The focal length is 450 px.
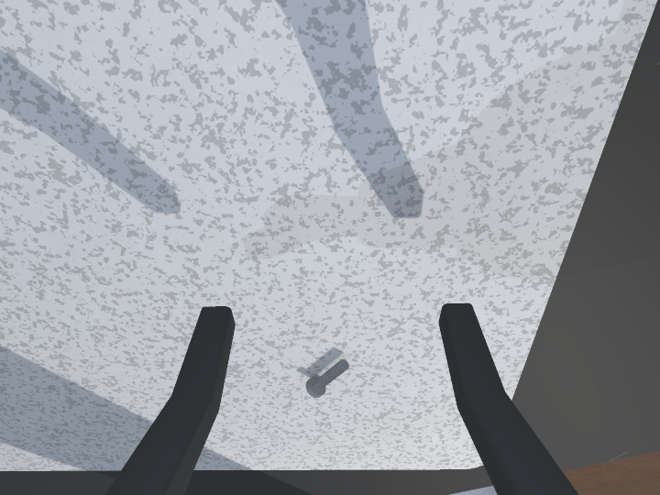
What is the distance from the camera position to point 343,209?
0.490 feet

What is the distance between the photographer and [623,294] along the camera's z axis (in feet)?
0.572

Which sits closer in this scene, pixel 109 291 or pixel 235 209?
pixel 235 209

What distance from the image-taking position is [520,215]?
149mm

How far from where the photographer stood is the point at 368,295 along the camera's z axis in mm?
176

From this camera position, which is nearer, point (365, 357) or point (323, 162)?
point (323, 162)

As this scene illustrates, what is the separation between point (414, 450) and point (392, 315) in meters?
0.121

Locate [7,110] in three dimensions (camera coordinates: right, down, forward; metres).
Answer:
(-0.092, -0.039, 0.129)

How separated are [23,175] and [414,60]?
0.408 feet

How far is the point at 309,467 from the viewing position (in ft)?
0.923

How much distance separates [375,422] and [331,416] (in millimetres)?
24

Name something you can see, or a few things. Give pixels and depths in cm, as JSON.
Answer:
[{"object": "bolt", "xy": [320, 382], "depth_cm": 20.7}]

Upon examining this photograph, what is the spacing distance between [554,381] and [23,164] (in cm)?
23.2

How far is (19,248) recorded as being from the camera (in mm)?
165

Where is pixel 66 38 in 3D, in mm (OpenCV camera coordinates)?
(-67, -53, 116)

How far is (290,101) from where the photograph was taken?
0.125 metres

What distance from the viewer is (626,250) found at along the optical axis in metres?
0.160

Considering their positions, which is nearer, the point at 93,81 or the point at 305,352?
the point at 93,81
